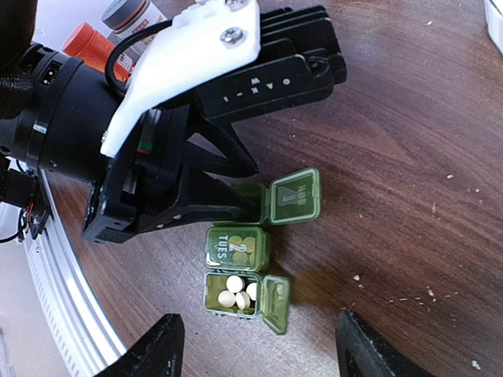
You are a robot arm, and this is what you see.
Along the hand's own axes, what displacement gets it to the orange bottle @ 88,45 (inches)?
Left: 8.7 inches, up: 5.9 inches and forward: 10.1 inches
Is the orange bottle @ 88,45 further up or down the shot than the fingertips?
Up
